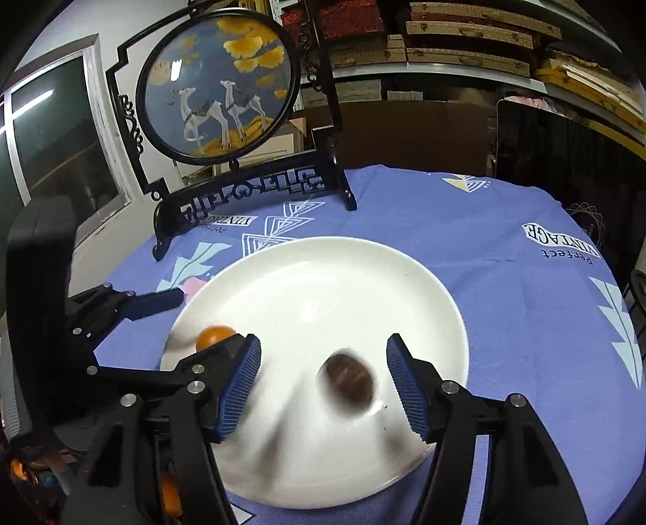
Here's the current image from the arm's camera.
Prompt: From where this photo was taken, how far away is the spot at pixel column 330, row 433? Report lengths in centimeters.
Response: 14.7 centimeters

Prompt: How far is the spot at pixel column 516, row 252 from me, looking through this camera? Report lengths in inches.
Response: 9.4 inches

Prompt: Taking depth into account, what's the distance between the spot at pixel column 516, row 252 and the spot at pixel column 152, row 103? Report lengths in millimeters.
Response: 615 millimeters

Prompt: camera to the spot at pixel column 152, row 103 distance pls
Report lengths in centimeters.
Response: 28.2 centimeters

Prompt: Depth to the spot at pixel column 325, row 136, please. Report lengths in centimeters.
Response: 38.1 centimeters

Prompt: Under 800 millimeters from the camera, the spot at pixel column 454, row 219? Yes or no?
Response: yes

